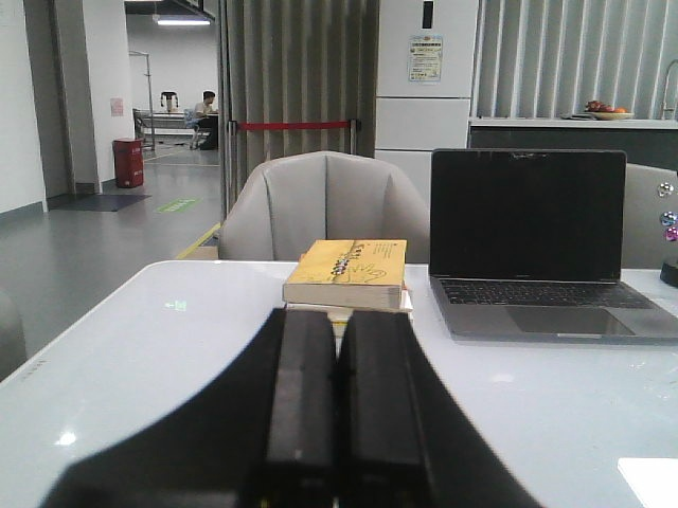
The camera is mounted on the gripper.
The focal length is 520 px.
- sensor-to-surface at (224, 429) distance: 7.7 cm
- 3D dist the surface at (237, 296) to the surface at (333, 336): 67.5 cm
- the surface at (224, 429) distance from the surface at (426, 380): 3.6 cm
- the surface at (333, 336) distance from viewpoint: 10.9 cm
- the surface at (129, 296) range from camera: 76.3 cm
- larger camera distance the surface at (237, 296) or the surface at (426, 380): the surface at (237, 296)
- camera range to the surface at (309, 487): 7.1 cm
